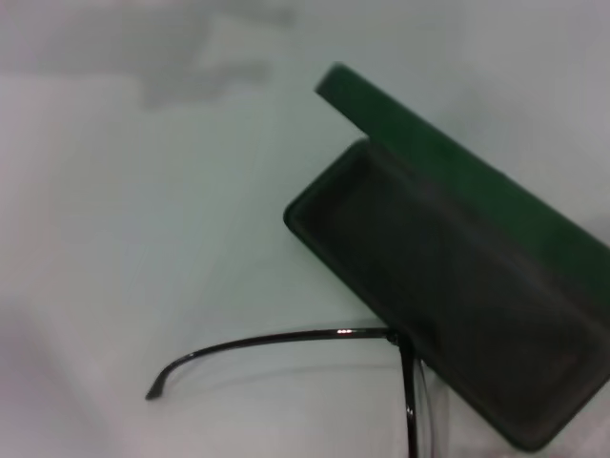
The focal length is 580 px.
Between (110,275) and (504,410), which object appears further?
(110,275)

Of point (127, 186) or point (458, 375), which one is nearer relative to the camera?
point (458, 375)

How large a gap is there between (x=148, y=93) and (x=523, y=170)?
222mm

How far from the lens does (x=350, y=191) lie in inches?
11.42

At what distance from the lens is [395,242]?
0.898 ft

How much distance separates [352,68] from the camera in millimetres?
324

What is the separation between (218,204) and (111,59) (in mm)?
139

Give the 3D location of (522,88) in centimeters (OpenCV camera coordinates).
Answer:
(10.6, -7.1, 29.2)

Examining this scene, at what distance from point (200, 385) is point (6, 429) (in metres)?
0.107

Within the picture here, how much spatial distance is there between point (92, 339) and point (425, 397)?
170mm

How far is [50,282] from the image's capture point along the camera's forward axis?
1.052 feet

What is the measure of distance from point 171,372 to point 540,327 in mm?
171

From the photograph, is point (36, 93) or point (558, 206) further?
point (36, 93)

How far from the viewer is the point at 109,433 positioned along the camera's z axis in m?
0.279

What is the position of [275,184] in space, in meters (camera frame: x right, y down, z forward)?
(-0.019, -0.024, 0.308)

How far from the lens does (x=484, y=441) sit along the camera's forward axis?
238 mm

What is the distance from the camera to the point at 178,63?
0.357m

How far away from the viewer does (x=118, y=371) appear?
0.946ft

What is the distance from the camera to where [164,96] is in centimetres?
35.0

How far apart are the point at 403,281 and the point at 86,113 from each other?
22.8cm

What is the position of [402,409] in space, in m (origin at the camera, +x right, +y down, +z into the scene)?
(0.039, 0.077, 0.250)
